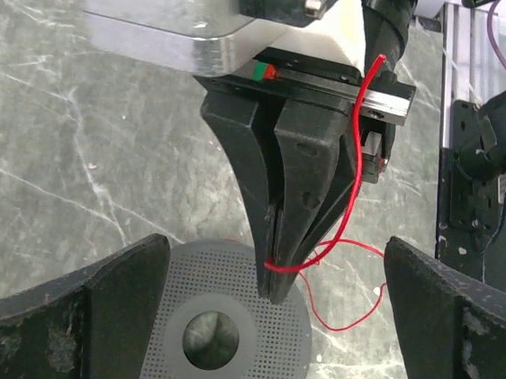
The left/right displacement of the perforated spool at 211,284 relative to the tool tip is 7.5 cm to the left.
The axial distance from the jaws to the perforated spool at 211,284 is 9.8 cm.
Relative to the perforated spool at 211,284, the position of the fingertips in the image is higher.
